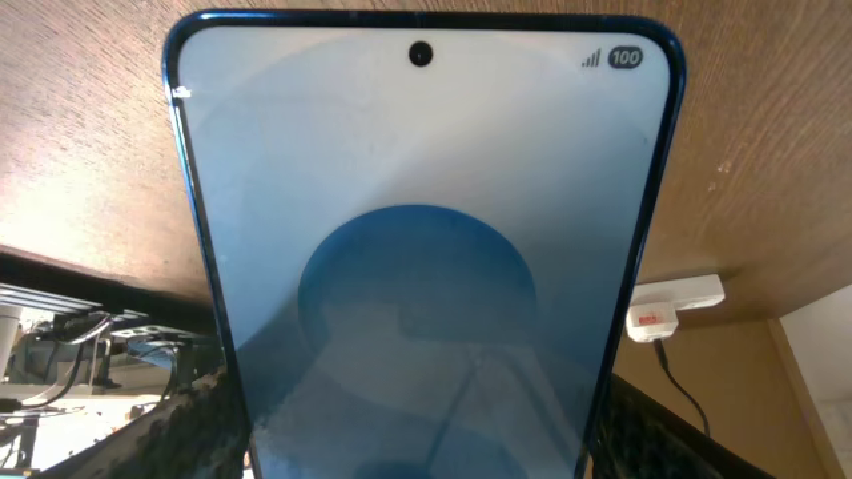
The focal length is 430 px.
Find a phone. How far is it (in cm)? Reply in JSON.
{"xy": [424, 151], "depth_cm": 6.7}
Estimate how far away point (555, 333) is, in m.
0.081
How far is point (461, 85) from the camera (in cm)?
6.3
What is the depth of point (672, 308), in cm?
47.7
